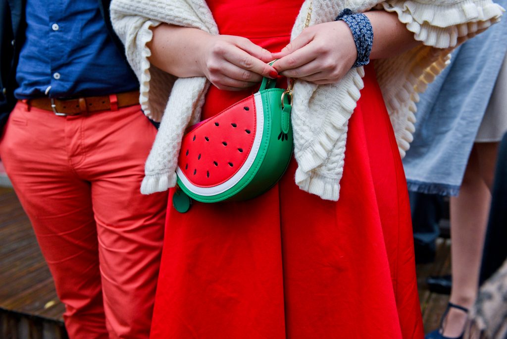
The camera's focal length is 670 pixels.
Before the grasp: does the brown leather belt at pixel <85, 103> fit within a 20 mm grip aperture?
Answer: no
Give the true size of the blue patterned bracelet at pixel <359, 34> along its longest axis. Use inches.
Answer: 3.4 in
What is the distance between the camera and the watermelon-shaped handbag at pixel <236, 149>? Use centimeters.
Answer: 101.7 cm
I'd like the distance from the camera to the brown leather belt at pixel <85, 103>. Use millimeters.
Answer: 1338 mm
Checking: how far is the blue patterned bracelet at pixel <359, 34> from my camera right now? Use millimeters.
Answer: 996 mm
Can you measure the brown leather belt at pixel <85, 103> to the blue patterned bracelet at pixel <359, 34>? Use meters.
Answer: 0.604 m
